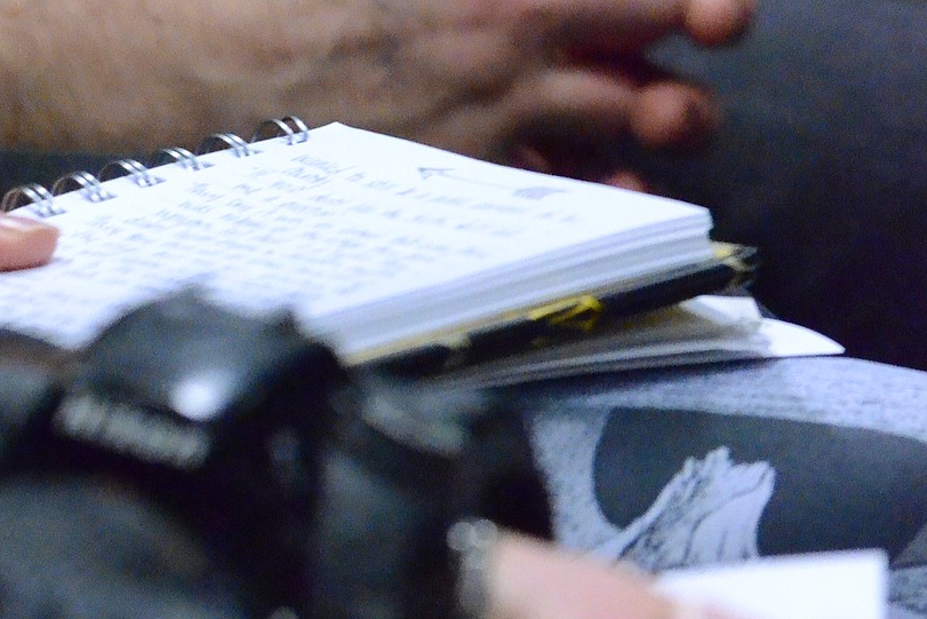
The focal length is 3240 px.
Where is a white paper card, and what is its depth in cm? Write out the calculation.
Position in the image: (796, 593)
Edges: (657, 587), (887, 600)
Apparent size = √((887 − 657)² + (600 − 587)²) = 230 px
Actual size ≈ 4.5 cm
Distance = focal length × actual size ÷ apparent size = 3240 × 4.5 ÷ 230 = 63.4 cm
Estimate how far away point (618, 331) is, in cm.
70.9
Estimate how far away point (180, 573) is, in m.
0.588
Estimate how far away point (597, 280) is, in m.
0.691
